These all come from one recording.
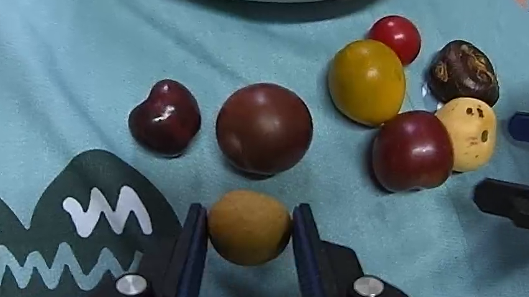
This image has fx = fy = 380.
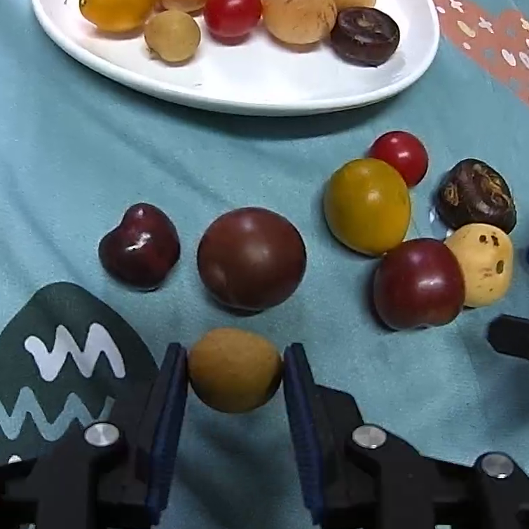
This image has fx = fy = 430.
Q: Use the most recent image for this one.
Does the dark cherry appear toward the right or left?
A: left
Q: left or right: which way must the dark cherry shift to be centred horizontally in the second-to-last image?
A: right
